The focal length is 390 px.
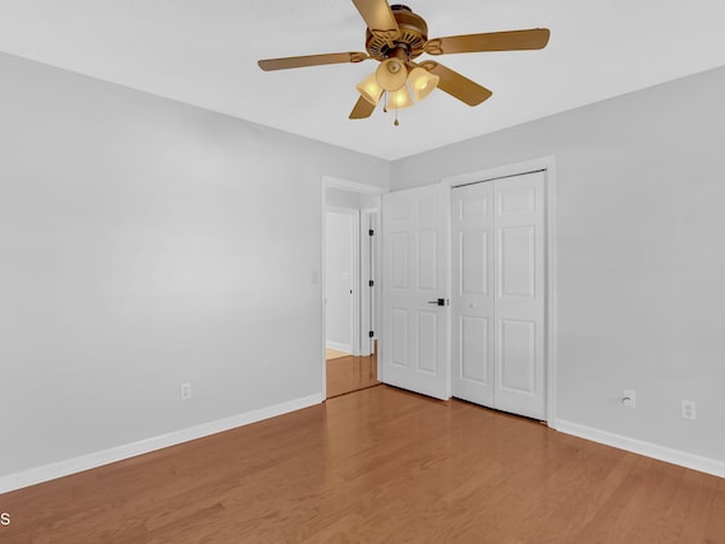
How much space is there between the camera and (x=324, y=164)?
3834 millimetres

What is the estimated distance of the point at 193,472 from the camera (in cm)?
248

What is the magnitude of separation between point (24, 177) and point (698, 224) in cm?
418

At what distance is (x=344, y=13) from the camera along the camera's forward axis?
188 centimetres

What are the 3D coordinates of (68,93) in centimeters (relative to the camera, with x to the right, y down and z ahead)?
(-186, -112, 242)

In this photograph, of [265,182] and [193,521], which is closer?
[193,521]

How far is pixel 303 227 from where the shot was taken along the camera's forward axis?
3.67 m

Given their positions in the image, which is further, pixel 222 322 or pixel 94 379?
pixel 222 322

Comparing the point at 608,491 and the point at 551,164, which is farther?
the point at 551,164

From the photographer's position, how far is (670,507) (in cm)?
217

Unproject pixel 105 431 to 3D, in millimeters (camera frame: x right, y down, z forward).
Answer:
(-1712, 1059, 2556)

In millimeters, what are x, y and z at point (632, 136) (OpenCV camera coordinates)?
(1908, -955, 2839)

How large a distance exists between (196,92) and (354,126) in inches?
50.8

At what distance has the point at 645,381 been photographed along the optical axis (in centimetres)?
279

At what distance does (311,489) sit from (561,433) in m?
2.03

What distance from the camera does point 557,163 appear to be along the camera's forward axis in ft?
10.5

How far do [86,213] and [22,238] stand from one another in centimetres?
37

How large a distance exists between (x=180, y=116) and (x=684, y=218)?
3.57 m

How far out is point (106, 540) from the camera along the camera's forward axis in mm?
1831

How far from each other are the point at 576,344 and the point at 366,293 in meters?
3.09

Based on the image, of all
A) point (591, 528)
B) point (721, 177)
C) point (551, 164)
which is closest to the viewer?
point (591, 528)

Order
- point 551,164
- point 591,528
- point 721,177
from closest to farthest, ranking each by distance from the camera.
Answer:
1. point 591,528
2. point 721,177
3. point 551,164

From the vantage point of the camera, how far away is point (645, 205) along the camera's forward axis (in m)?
2.78
